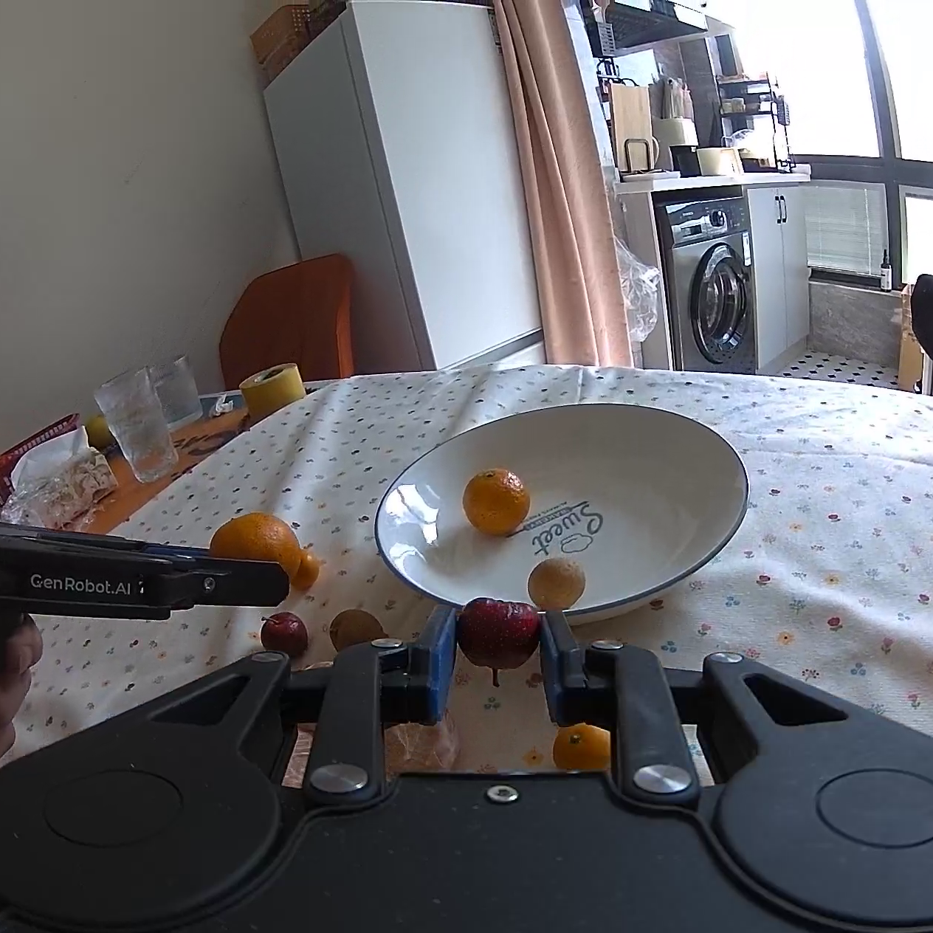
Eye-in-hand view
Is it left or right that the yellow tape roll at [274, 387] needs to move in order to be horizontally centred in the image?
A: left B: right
B
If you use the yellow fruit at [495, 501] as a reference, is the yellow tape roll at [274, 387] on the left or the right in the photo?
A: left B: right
A
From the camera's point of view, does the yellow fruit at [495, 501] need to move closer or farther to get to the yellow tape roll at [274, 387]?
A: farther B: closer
A
